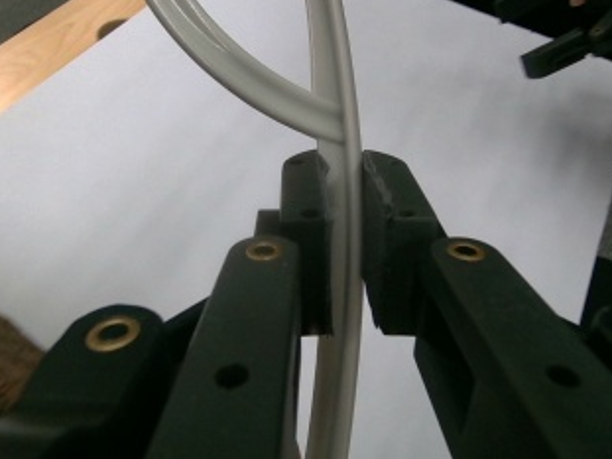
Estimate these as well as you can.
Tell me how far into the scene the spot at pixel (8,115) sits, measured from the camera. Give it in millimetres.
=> about 374 mm
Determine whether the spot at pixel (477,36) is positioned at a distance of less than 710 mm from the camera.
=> yes
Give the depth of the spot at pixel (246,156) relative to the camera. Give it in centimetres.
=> about 36.9 cm
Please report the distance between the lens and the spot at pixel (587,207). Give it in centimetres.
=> about 36.6 cm
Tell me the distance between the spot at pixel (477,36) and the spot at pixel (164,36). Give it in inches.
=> about 13.5 in
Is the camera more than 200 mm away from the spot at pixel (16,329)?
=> yes
